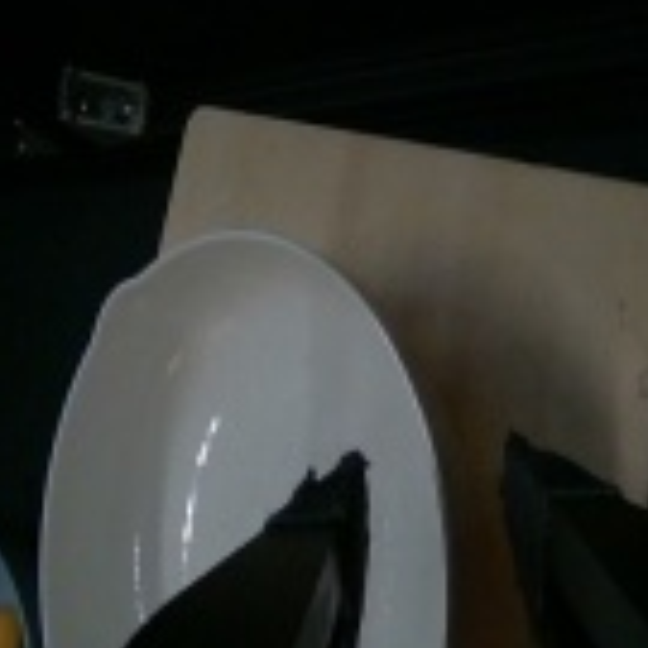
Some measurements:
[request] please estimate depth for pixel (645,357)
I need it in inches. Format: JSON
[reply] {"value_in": 6.3}
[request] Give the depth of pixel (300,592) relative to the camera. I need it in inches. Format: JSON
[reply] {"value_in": 3.6}
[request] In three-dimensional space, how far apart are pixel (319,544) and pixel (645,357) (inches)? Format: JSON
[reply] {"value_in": 3.7}
